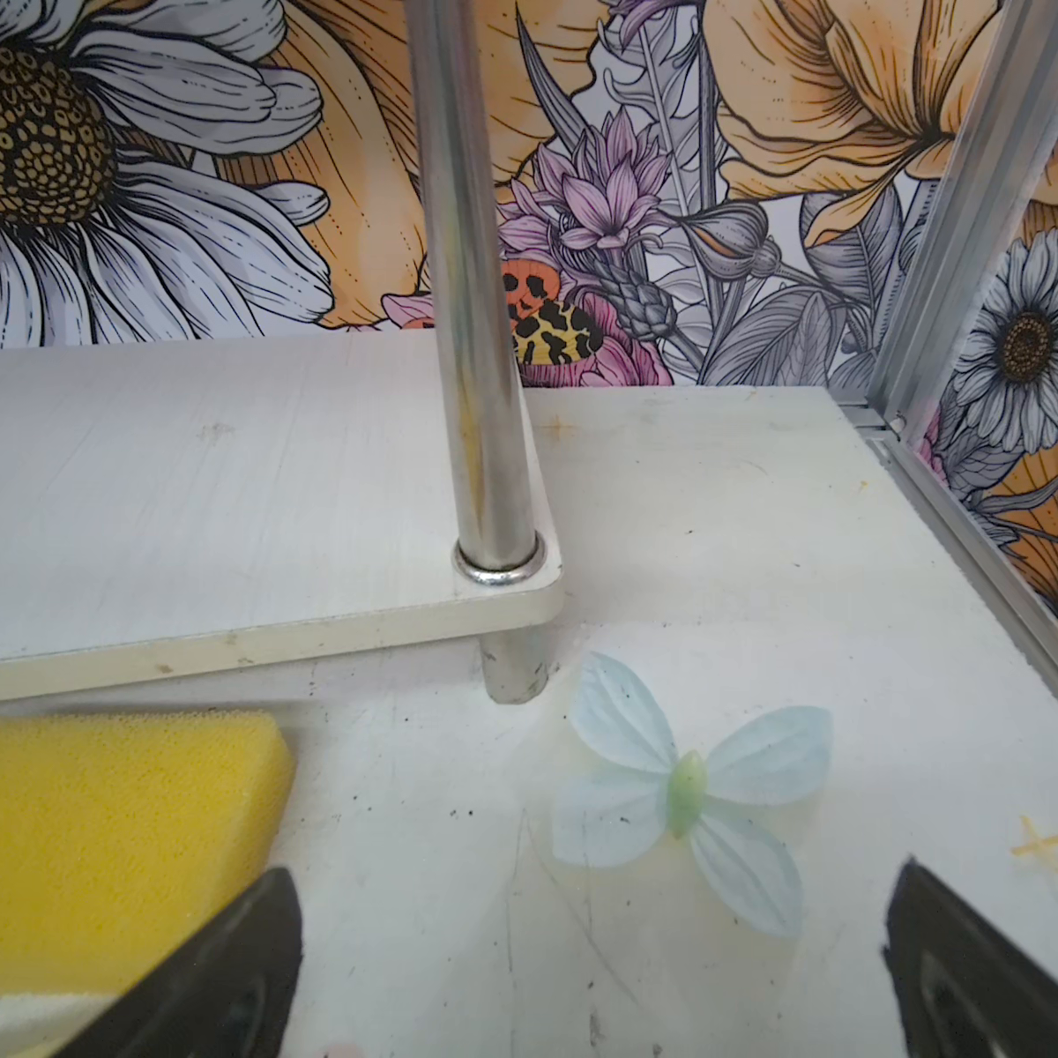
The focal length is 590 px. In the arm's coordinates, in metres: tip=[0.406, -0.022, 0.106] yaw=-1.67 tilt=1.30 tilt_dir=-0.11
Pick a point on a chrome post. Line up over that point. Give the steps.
Chrome post: pixel (501, 548)
Where the gripper would land: (586, 1049)
Gap right in the image: about -0.030 m
Gap up in the image: about 0.104 m
Image right, in the arm's axes = (cos(yaw), sin(yaw)) = (cos(-1.67), sin(-1.67)) = (-0.099, -0.995)
Image up, in the arm's axes = (-sin(yaw), cos(yaw)) = (0.995, -0.099)
Move = gap right * image right + gap up * image up = -0.030 * (-0.099, -0.995) + 0.104 * (0.995, -0.099) = (0.106, 0.020) m
Target = tip + move = (0.406, -0.022) + (0.106, 0.020) = (0.512, -0.002) m
Distance to move = sqrt(0.106^2 + 0.020^2) = 0.108 m
Lined up before moving (within 0.02 m)? 0.108 >= 0.02, so no
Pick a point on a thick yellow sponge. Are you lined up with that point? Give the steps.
Thick yellow sponge: pixel (42, 850)
Where the gripper would land: (586, 1049)
Gap right in the image: about -0.157 m
Gap up in the image: about 0.035 m
Image right, in the arm's axes = (cos(yaw), sin(yaw)) = (cos(-1.67), sin(-1.67)) = (-0.099, -0.995)
Image up, in the arm's axes = (-sin(yaw), cos(yaw)) = (0.995, -0.099)
Move = gap right * image right + gap up * image up = -0.157 * (-0.099, -0.995) + 0.035 * (0.995, -0.099) = (0.050, 0.153) m
Target = tip + move = (0.406, -0.022) + (0.050, 0.153) = (0.456, 0.131) m
Distance to move = sqrt(0.050^2 + 0.153^2) = 0.161 m
Lined up (within 0.02 m)? 0.161 >= 0.02, so no
